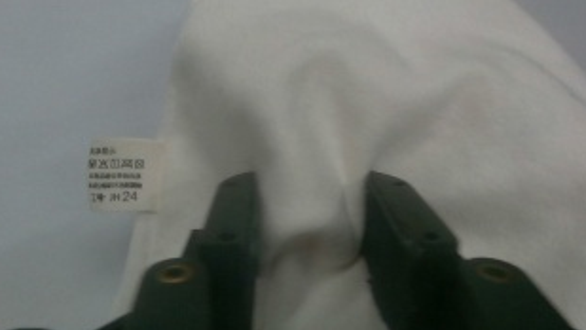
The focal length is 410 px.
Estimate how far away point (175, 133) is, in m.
0.144
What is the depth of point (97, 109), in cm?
17.3
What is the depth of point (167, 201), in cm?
13.6
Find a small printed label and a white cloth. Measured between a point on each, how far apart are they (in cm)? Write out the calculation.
Small printed label: at (120, 175), depth ≈ 12.3 cm
White cloth: at (399, 116), depth ≈ 13.3 cm
Difference across the image ≈ 8.9 cm
Depth difference = 13.3 - 12.3 = 1.0 cm
Straight-line distance = sqrt(difference across the image^2 + depth difference^2) = sqrt(8.9^2 + 1.0^2) = 9.0 cm
